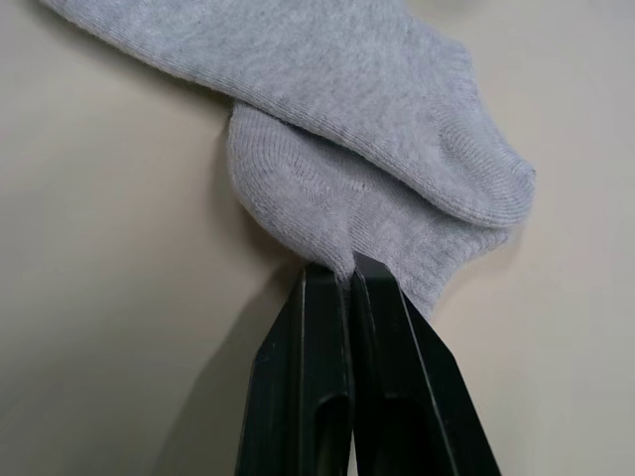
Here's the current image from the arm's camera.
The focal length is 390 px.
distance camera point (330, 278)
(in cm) 7.5 cm
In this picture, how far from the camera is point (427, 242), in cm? 10.8 cm
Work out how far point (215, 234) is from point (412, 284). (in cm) 5.3 cm
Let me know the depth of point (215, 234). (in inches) 4.0 in
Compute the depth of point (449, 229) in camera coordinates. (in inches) 4.3 in
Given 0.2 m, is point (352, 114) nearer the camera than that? yes
